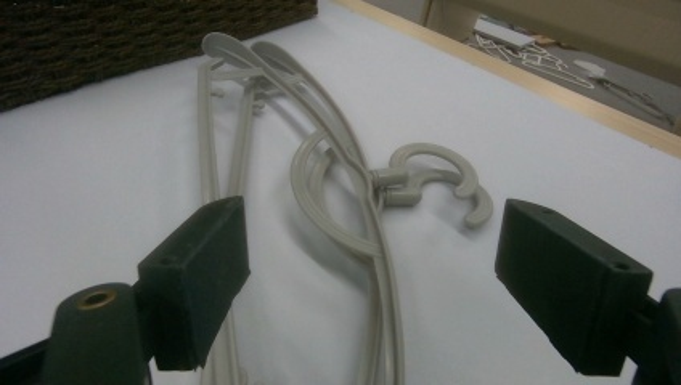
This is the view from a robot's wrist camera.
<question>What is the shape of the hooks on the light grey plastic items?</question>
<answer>Curved, like an open letter C.</answer>
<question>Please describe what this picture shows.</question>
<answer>Two light grey plastic hangers lie on a white surface between the dark jaws of a gripper, with part of a dark woven object behind them.</answer>
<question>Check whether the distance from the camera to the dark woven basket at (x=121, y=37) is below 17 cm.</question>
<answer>No.</answer>
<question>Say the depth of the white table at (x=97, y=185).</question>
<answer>24.2 cm.</answer>
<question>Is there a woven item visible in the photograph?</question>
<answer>Yes, there is.</answer>
